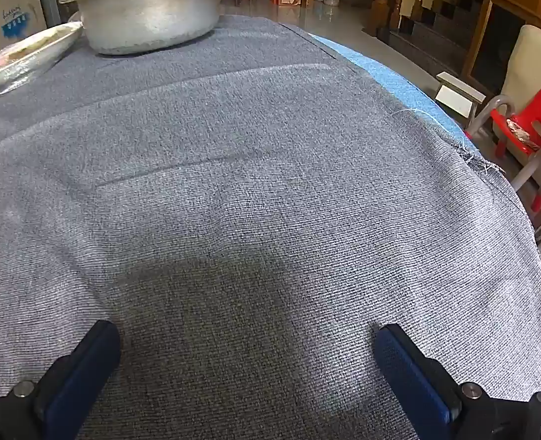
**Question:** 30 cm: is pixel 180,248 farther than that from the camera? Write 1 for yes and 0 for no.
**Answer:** 0

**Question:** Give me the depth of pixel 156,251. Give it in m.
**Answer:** ~0.130 m.

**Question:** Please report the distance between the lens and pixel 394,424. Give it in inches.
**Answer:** ~3.5 in.

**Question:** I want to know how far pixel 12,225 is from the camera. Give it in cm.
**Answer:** ~13.1 cm.

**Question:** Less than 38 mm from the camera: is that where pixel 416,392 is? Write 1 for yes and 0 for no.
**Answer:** 0

